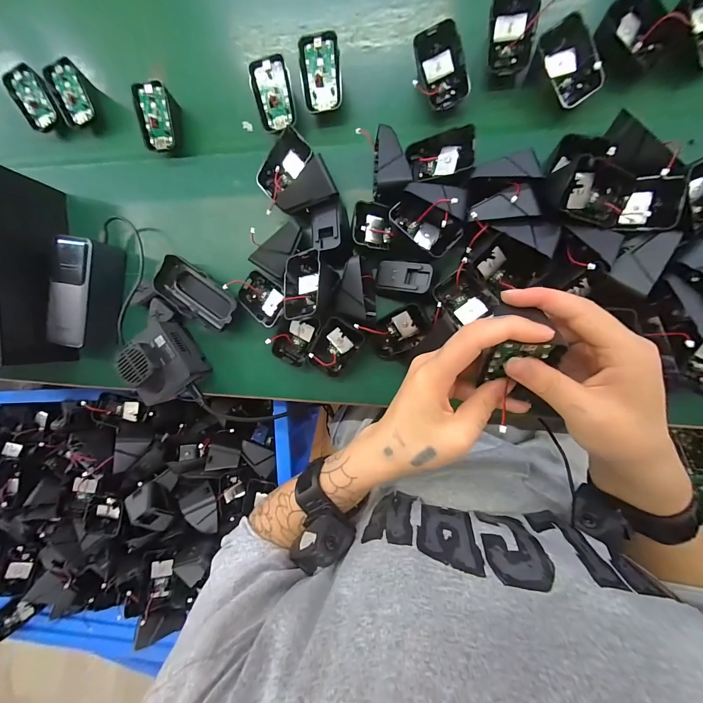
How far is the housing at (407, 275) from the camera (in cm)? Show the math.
Endpoints: (376, 275), (432, 279)
Physical size ≈ 5.9 cm
Size in the image = √((432 − 376)² + (279 − 275)²) = 56 px
Focal length ≈ 310 px
Depth = focal length × physical size ÷ size in the image = 310 × 5.9 ÷ 56 = 32.7 cm
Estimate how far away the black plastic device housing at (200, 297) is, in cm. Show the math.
Endpoints: (158, 270), (232, 319)
Physical size ≈ 10.9 cm
Size in the image = √((232 − 158)² + (319 − 270)²) = 89 px
Depth = focal length × physical size ÷ size in the image = 310 × 10.9 ÷ 89 = 38.0 cm
